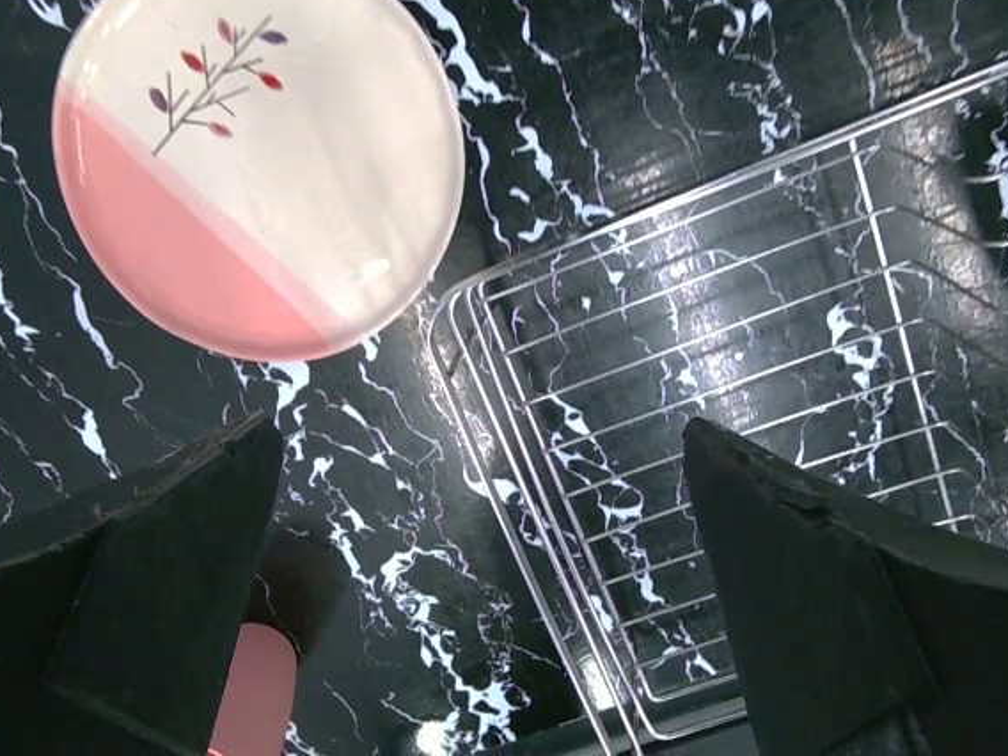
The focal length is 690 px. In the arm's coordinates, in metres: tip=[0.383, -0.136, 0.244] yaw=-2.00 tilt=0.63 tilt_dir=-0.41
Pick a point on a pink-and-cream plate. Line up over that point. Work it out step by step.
Pink-and-cream plate: at (261, 144)
Going straight down, the gripper lands at: (496, 272)
Offset right in the picture ≈ -0.121 m
Offset up in the picture ≈ 0.065 m
Picture right, in the arm's axes = (cos(yaw), sin(yaw)) = (cos(-2.00), sin(-2.00)) = (-0.416, -0.909)
Picture up, in the arm's axes = (-sin(yaw), cos(yaw)) = (0.909, -0.416)
Move = offset right × picture right + offset up × picture up = -0.121 × (-0.416, -0.909) + 0.065 × (0.909, -0.416) = (0.109, 0.083) m
Target = tip + move = (0.383, -0.136) + (0.109, 0.083) = (0.492, -0.053) m
Length of the move = √(0.109² + 0.083²) = 0.137 m
Lined up before moving (within 0.02 m)? 0.137 ≥ 0.02, so no
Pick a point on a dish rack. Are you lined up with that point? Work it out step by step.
Dish rack: at (724, 401)
Going straight down, the gripper lands at: (496, 272)
Offset right in the picture ≈ 0.130 m
Offset up in the picture ≈ -0.072 m
Picture right, in the arm's axes = (cos(yaw), sin(yaw)) = (cos(-2.00), sin(-2.00)) = (-0.416, -0.909)
Picture up, in the arm's axes = (-sin(yaw), cos(yaw)) = (0.909, -0.416)
Move = offset right × picture right + offset up × picture up = 0.130 × (-0.416, -0.909) + (-0.072) × (0.909, -0.416) = (-0.120, -0.088) m
Target = tip + move = (0.383, -0.136) + (-0.120, -0.088) = (0.263, -0.224) m
Length of the move = √((-0.120)² + (-0.088)²) = 0.149 m
Lined up (within 0.02 m)? 0.149 ≥ 0.02, so no
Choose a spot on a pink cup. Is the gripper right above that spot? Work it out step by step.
Pink cup: at (252, 696)
Going straight down, the gripper lands at: (496, 272)
Offset right in the picture ≈ -0.125 m
Offset up in the picture ≈ -0.215 m
Picture right, in the arm's axes = (cos(yaw), sin(yaw)) = (cos(-2.00), sin(-2.00)) = (-0.416, -0.909)
Picture up, in the arm's axes = (-sin(yaw), cos(yaw)) = (0.909, -0.416)
Move = offset right × picture right + offset up × picture up = -0.125 × (-0.416, -0.909) + (-0.215) × (0.909, -0.416) = (-0.143, 0.203) m
Target = tip + move = (0.383, -0.136) + (-0.143, 0.203) = (0.240, 0.067) m
Length of the move = √((-0.143)² + 0.203²) = 0.248 m
Lined up (within 0.02 m)? 0.248 ≥ 0.02, so no
